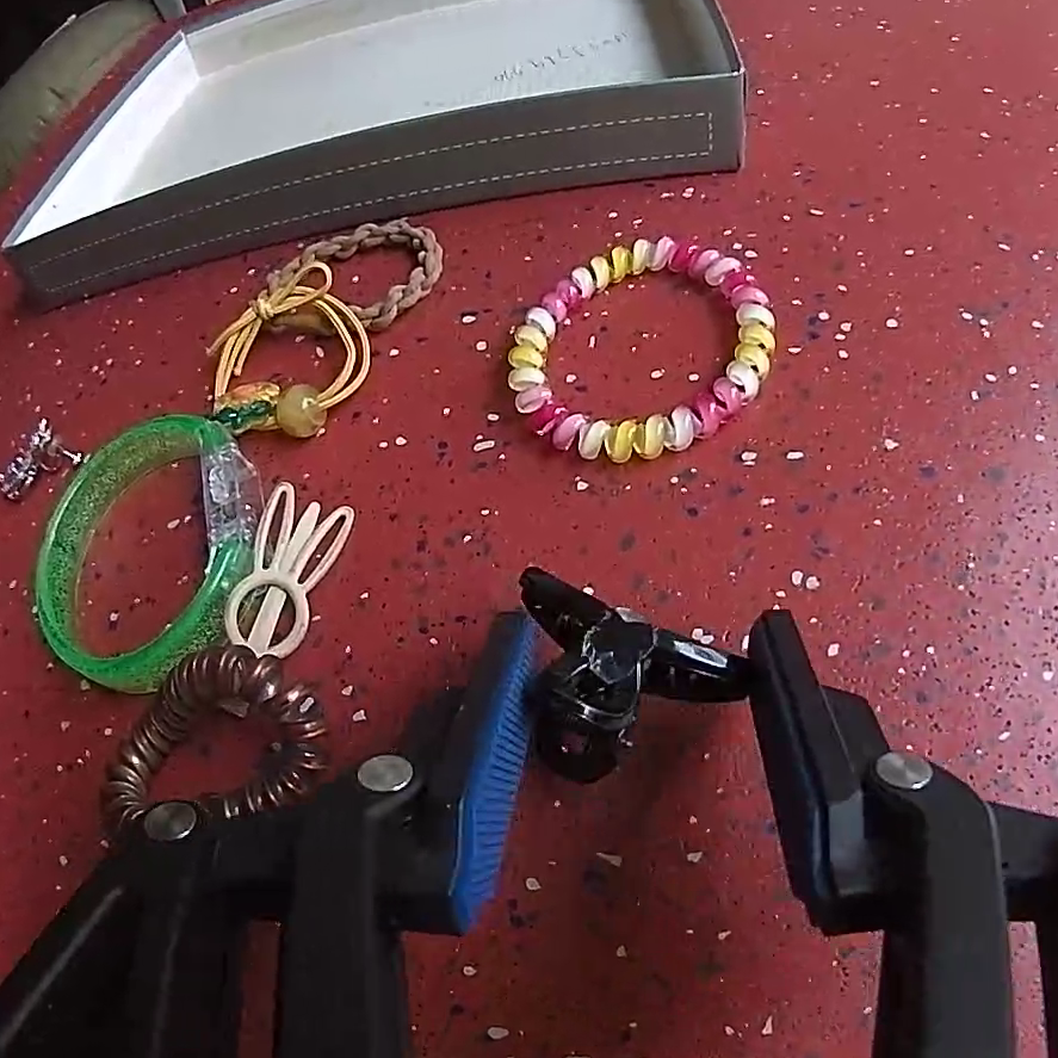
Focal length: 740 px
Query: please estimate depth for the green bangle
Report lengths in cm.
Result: 16cm
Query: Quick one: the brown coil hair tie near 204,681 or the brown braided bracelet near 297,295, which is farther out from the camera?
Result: the brown braided bracelet
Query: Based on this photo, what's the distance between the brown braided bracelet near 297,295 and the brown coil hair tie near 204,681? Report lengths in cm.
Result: 12cm
